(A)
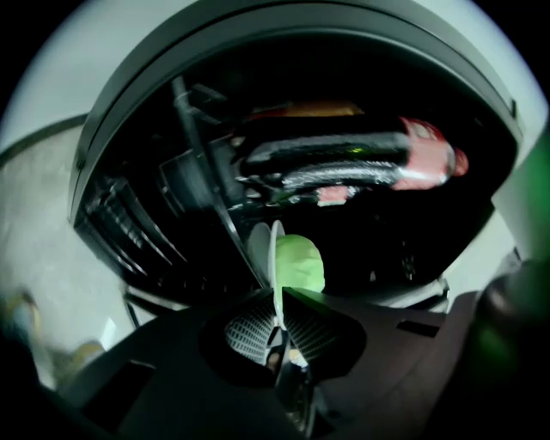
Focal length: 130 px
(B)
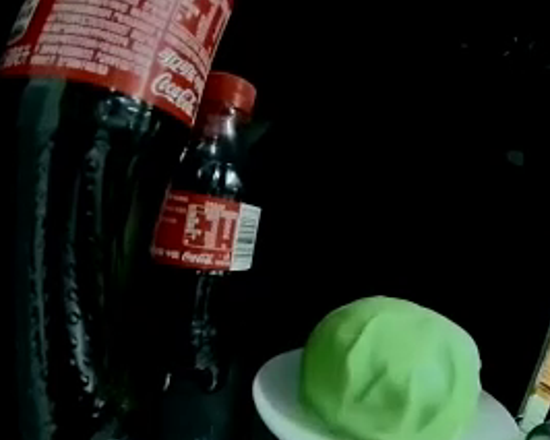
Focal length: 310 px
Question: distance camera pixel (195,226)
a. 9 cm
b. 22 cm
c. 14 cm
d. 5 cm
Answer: c

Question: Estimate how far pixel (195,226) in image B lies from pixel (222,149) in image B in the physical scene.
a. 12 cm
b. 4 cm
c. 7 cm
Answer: b

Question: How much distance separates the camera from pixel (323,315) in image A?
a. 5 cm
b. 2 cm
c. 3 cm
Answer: a

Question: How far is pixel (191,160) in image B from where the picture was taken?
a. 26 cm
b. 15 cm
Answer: b

